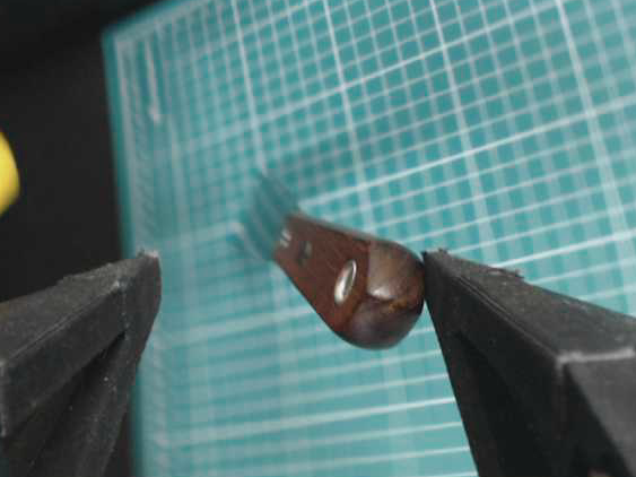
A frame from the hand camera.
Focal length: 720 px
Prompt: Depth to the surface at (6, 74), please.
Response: 18.2 inches

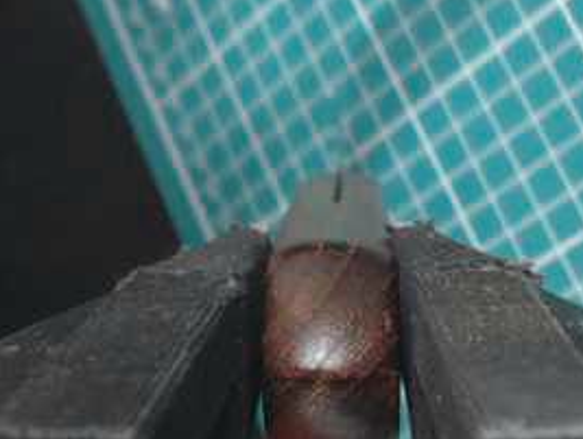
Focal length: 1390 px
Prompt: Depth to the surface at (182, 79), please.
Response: 16.3 inches

